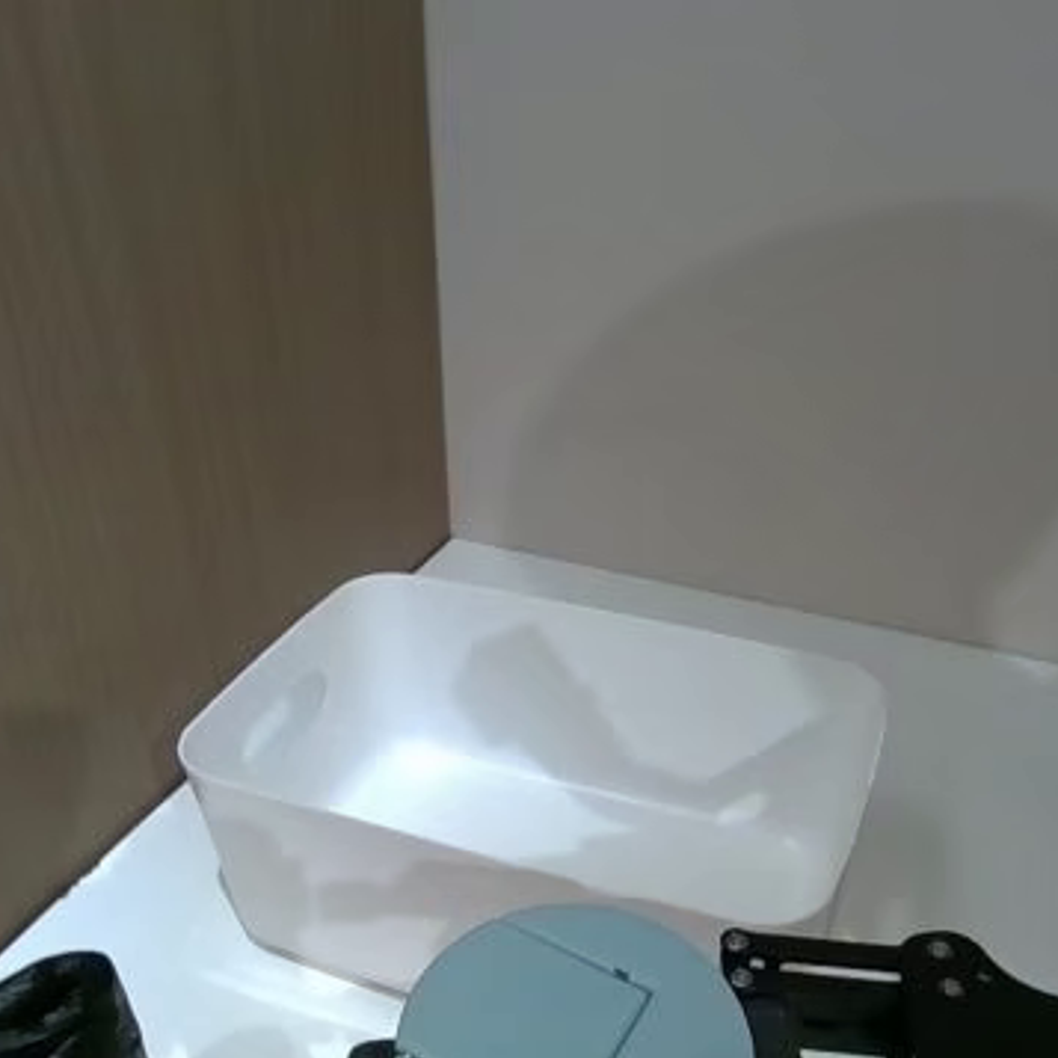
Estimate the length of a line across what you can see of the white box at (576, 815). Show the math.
Physical span: about 33.5 cm
Endpoints: (181, 736), (840, 868)
Span in the image = sqrt((840 - 181)^2 + (868 - 736)^2) = 672 px
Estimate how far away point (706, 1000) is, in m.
0.172
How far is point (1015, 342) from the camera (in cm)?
69.3
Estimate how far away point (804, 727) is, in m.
0.603
